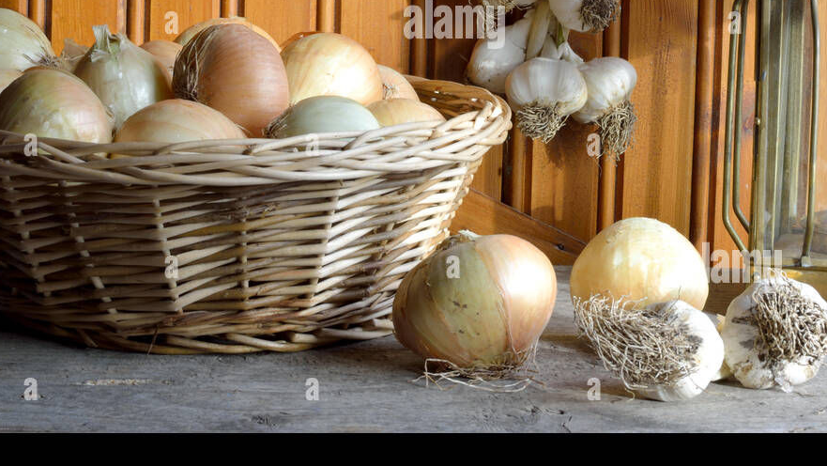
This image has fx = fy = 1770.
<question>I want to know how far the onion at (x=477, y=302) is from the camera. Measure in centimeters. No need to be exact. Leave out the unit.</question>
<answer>85</answer>
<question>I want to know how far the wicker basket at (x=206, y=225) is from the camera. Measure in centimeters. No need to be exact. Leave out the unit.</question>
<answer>84</answer>
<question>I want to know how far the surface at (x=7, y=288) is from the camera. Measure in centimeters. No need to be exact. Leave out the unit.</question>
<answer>91</answer>
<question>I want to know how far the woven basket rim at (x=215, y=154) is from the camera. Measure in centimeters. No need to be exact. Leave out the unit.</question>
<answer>82</answer>
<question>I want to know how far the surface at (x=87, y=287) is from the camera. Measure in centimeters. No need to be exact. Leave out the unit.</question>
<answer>88</answer>
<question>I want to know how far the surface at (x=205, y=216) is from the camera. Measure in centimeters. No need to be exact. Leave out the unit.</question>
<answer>84</answer>
